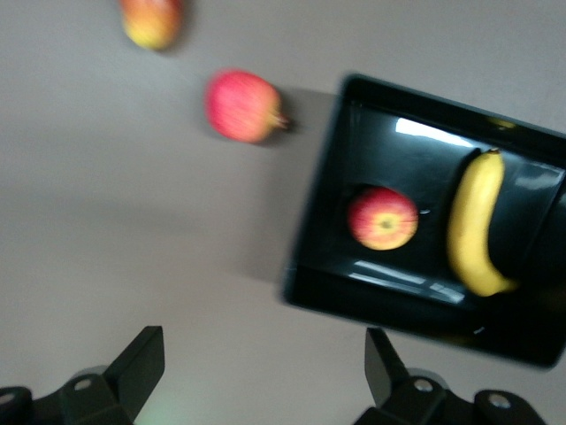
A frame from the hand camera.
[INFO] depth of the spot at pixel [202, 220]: 0.453m
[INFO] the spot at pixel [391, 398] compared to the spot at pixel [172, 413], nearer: the spot at pixel [391, 398]
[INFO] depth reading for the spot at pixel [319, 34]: 0.394m
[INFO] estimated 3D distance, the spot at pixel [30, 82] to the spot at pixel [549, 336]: 0.681m
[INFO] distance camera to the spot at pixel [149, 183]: 0.443m
